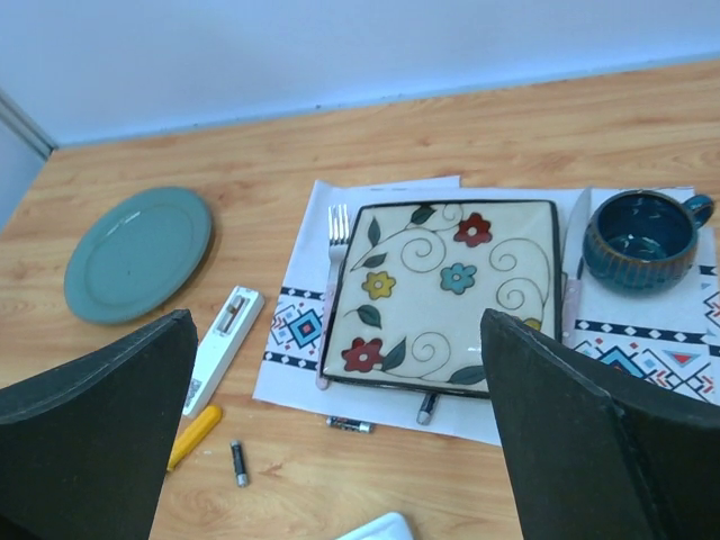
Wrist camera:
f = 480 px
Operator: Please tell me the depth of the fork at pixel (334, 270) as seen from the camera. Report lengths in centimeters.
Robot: Around 53.8 centimeters
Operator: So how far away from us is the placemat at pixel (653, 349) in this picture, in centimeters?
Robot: Around 41.3 centimeters
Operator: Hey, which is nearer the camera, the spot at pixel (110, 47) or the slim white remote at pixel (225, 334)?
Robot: The slim white remote at pixel (225, 334)
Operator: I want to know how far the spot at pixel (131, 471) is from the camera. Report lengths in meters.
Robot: Around 0.104 meters
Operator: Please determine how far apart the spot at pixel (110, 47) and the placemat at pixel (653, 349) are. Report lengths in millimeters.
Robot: Around 797 millimeters
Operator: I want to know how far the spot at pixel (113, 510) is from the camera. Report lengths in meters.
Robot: Around 0.096 meters
